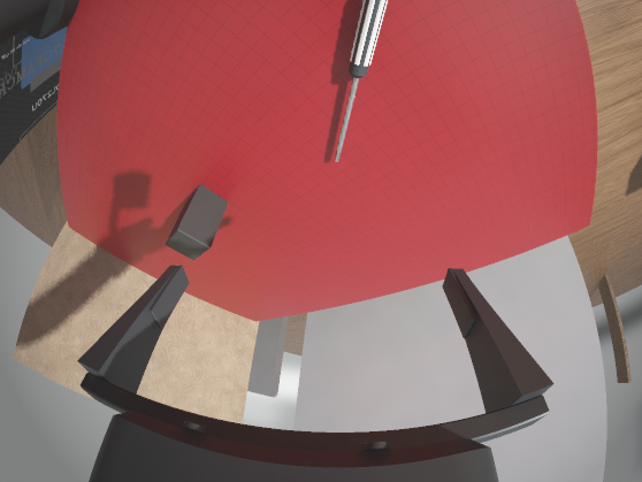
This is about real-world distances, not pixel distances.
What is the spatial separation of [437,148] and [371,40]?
3.98 inches

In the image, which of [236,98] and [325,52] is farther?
[236,98]

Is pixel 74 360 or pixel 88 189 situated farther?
pixel 74 360

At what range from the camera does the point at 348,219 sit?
266 millimetres

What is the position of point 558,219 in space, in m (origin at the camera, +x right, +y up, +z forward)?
(0.281, 0.023, 0.216)

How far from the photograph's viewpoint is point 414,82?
0.138 metres

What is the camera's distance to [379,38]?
0.118 metres

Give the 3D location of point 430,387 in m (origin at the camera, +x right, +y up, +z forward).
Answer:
(0.229, -0.313, 0.457)

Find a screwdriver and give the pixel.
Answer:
(364, 45)

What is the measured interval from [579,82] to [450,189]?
15.4 cm

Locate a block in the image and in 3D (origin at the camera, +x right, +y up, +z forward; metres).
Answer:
(197, 223), at (-0.117, 0.016, 0.226)

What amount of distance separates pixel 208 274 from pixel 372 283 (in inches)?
11.22

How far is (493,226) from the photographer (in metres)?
0.245

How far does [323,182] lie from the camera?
0.741ft

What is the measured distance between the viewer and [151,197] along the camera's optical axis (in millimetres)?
268

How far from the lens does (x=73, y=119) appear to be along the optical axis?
0.165m

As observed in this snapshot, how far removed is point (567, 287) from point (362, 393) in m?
0.522

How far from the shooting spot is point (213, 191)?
25.0cm

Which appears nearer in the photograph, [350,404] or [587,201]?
[587,201]
